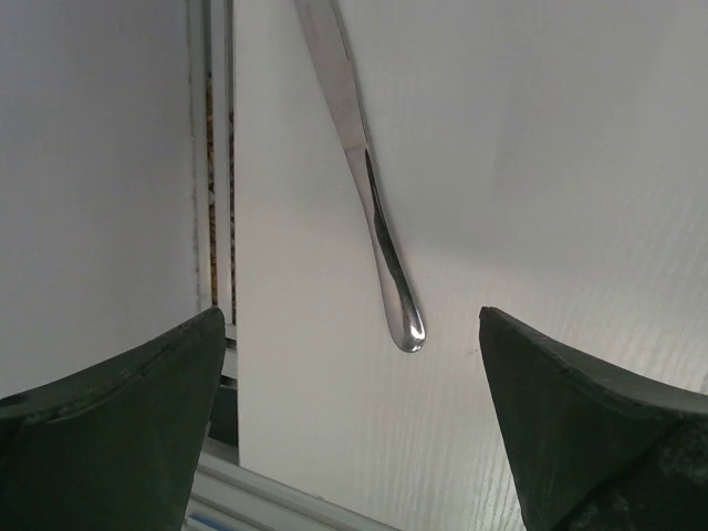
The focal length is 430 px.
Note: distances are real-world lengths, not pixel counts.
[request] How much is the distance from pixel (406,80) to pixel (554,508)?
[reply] 156 mm
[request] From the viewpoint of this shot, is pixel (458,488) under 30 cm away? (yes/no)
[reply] yes
